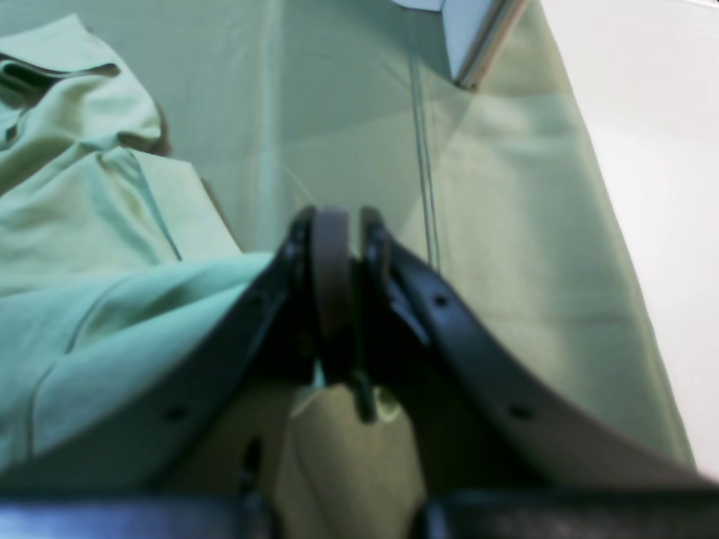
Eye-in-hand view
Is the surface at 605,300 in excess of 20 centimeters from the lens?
Yep

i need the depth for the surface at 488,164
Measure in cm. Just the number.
35.4

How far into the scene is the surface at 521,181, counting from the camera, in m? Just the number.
0.352

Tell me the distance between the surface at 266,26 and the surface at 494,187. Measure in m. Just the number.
0.249

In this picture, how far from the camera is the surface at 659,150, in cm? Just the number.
41.7

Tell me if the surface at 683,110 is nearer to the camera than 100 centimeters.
Yep

